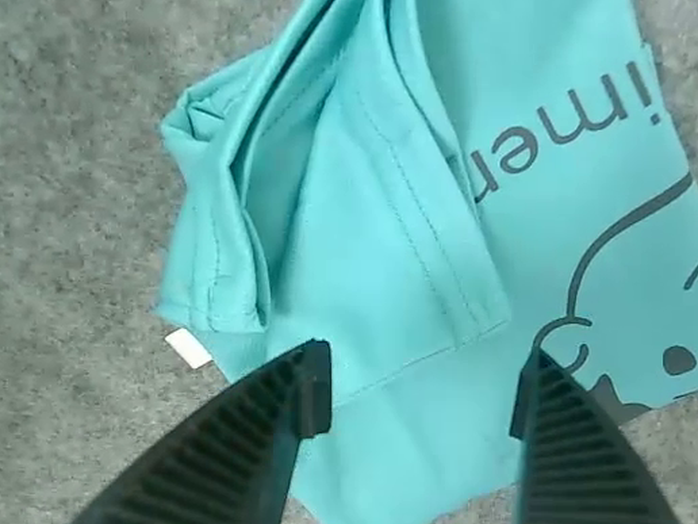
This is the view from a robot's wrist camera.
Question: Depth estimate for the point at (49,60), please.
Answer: 16.9 cm

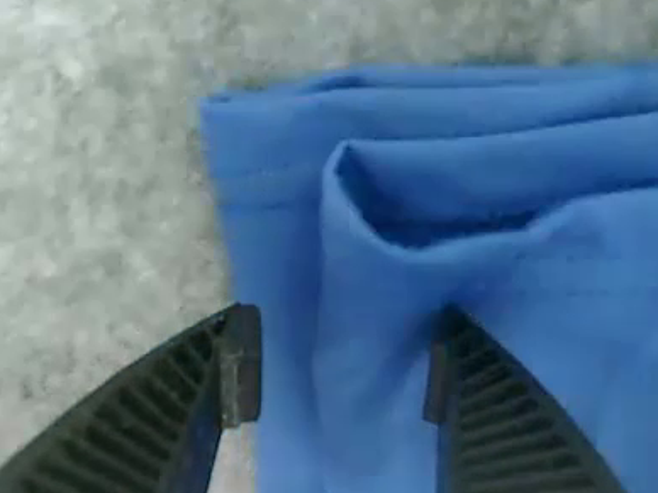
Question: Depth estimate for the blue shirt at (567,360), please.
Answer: 13.9 cm

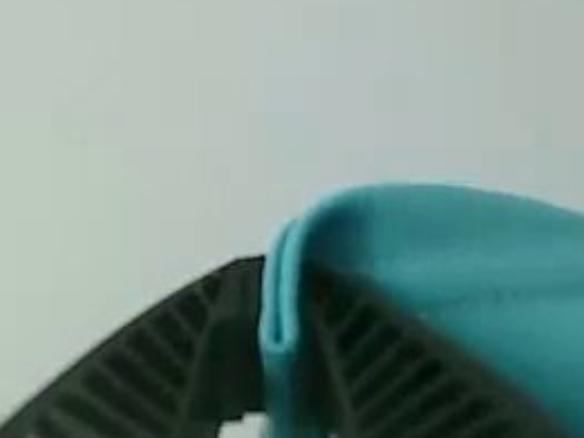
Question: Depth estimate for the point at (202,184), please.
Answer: 54.4 cm

